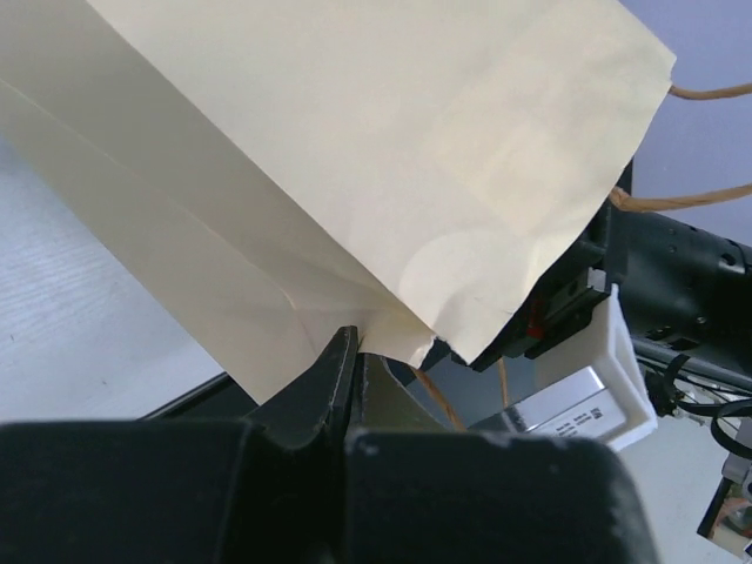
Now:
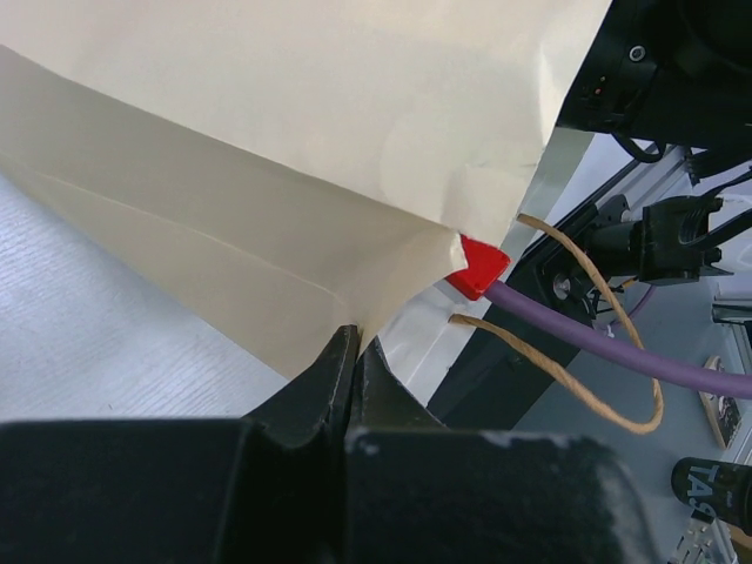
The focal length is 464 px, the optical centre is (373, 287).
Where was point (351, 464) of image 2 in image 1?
on the gripper
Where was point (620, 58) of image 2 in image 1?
moved
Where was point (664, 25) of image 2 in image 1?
moved
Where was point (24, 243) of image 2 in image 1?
out of view
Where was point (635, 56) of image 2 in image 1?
moved
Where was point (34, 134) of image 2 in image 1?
out of view
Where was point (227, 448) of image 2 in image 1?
on the gripper
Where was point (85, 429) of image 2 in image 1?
on the gripper
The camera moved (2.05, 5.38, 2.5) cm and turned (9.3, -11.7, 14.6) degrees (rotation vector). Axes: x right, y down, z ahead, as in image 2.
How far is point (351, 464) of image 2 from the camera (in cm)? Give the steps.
In image 1: it moves with the camera, so can't triangulate
Depth by eye ≈ 3.1 cm
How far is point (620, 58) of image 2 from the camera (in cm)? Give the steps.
In image 1: it moved, so can't triangulate
Depth by eye ≈ 16.7 cm
